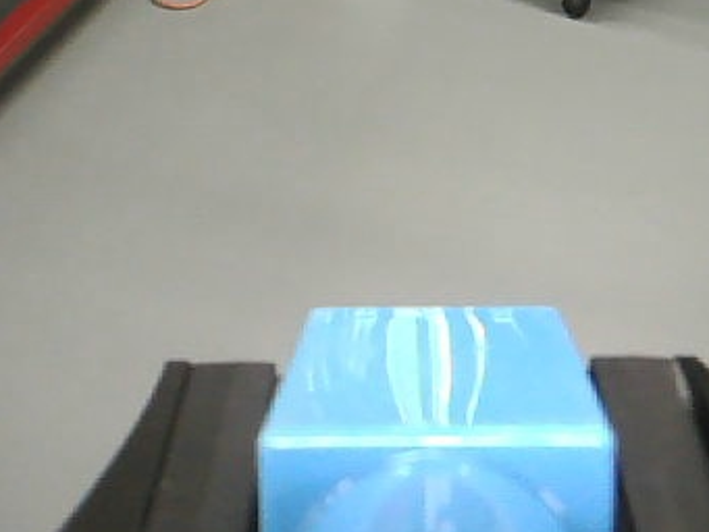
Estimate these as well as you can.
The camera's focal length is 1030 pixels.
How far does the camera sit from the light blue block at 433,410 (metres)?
0.100 m.
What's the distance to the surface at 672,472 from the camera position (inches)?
3.9 in.
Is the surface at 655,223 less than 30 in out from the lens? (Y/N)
N.
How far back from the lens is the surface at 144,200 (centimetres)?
166.6 cm.
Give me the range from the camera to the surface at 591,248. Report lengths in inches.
65.8 in.
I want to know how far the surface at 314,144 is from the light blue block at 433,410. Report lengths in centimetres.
170.9 cm.
